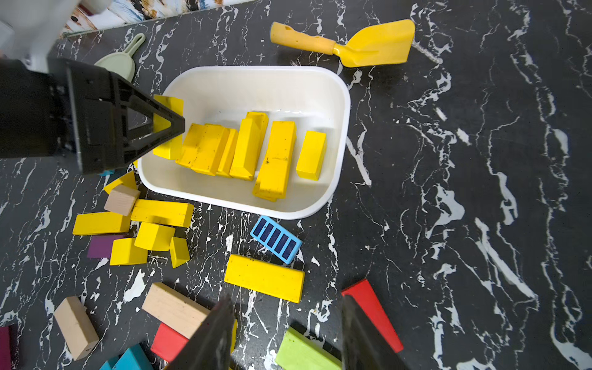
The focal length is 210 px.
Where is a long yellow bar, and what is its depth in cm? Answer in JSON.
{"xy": [276, 280], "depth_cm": 22.8}
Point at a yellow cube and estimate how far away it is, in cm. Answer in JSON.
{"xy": [313, 150], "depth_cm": 24.7}
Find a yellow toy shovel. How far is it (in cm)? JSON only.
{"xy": [381, 44], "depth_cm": 28.3}
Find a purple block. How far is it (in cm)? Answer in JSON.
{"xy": [101, 242], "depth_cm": 29.7}
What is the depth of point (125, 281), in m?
0.287
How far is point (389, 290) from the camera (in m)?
0.214
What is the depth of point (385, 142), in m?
0.258
